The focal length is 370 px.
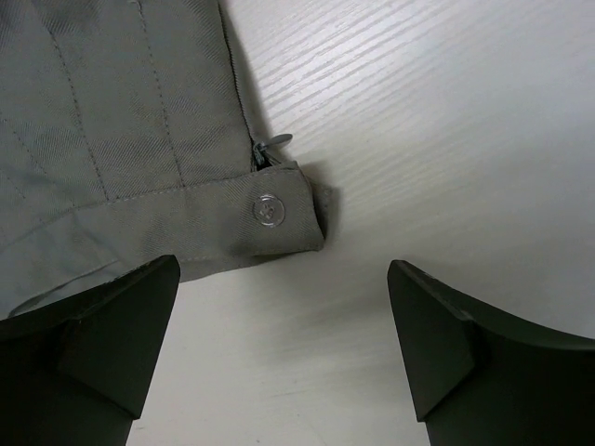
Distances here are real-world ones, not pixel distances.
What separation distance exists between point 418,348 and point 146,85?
0.512 feet

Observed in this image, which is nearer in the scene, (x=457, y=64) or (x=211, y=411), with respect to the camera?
(x=457, y=64)

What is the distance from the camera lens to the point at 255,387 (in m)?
0.216

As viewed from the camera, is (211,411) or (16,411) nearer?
(16,411)

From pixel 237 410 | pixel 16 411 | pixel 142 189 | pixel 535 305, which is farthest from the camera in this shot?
pixel 237 410

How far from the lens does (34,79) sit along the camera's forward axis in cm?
17.4

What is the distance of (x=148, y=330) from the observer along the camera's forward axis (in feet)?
0.403

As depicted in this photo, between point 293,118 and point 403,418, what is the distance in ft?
0.520

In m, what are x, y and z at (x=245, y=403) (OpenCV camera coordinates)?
(-0.032, 0.108, 0.222)

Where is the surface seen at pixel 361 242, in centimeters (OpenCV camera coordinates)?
(2.9, 0.7, 16.7)

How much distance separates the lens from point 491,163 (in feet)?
0.455

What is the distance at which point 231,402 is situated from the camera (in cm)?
22.7

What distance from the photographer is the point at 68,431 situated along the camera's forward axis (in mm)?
82

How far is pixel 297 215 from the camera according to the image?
0.526 feet

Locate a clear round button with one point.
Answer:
(269, 209)

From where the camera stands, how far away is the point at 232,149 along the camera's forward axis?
160 mm

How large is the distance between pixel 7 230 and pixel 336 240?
0.735 ft

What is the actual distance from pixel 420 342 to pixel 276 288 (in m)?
0.091
